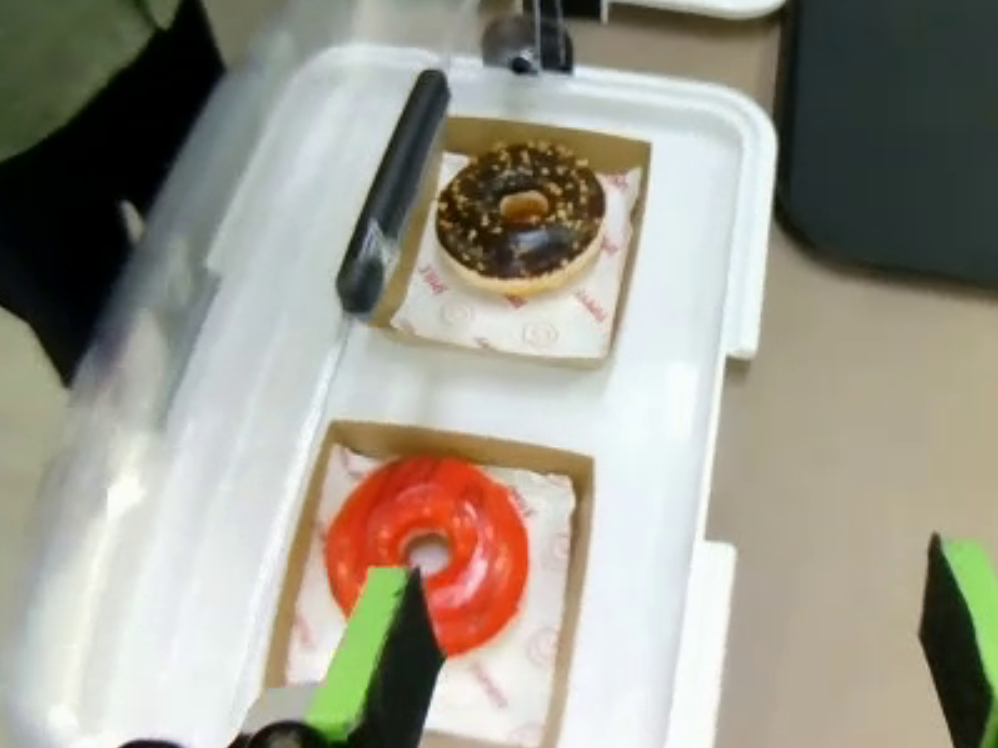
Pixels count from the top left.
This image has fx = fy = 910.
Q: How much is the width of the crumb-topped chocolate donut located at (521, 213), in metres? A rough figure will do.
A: about 0.09 metres
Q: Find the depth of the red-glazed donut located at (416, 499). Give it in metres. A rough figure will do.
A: about 0.39 metres
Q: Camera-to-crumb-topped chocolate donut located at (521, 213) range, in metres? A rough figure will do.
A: about 0.50 metres
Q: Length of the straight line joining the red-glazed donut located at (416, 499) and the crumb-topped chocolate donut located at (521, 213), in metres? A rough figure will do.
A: about 0.18 metres
